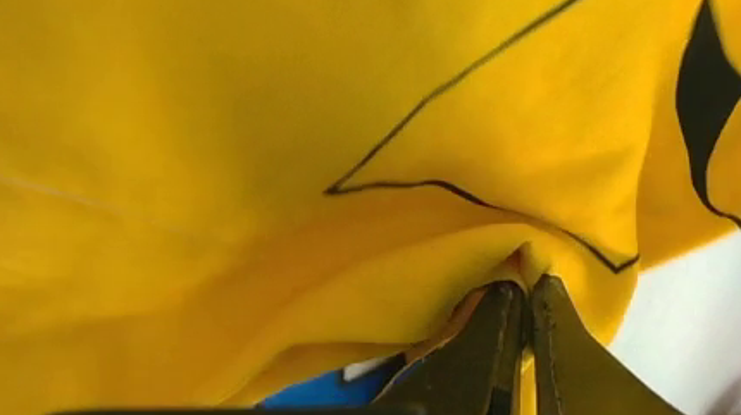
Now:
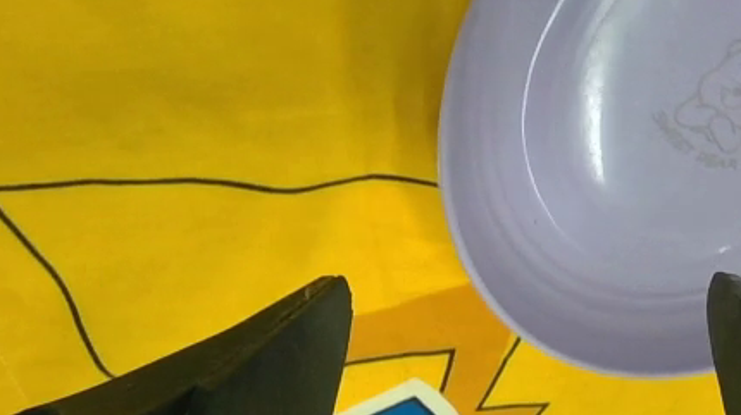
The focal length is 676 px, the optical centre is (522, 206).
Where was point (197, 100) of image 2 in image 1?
[330, 139]
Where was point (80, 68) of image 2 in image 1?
[197, 99]
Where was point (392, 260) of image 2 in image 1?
hidden
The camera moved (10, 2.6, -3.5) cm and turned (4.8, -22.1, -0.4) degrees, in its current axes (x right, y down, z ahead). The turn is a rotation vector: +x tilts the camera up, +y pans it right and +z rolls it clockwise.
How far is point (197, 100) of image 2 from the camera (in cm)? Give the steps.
Match in image 1: (330, 139)
Lens distortion: small
With the camera's turn undone = (330, 139) rotated by (-4.8, 22.1, 0.4) degrees = (597, 197)
Parallax in x = 597 − 197 = 400 px
Pixels from centre = 597 − 522 = 75 px
Depth = (focal length × move right − pixels from centre × move ahead) ÷ parallax = (676 × 10 − 75 × (-3.5)) ÷ 400 = (6760 − (-262.5)) ÷ 400 = 7022.5 ÷ 400 = 17.6 cm
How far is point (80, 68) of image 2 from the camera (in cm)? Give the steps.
Match in image 1: (197, 99)
Lens distortion: small
With the camera's turn undone = (197, 99) rotated by (-4.8, 22.1, 0.4) degrees = (482, 163)
Parallax in x = 482 − 80 = 402 px
Pixels from centre = 482 − 522 = -40 px
Depth = (focal length × move right − pixels from centre × move ahead) ÷ parallax = (676 × 10 − (-40) × (-3.5)) ÷ 402 = (6760 − 140) ÷ 402 = 6620 ÷ 402 = 16.5 cm
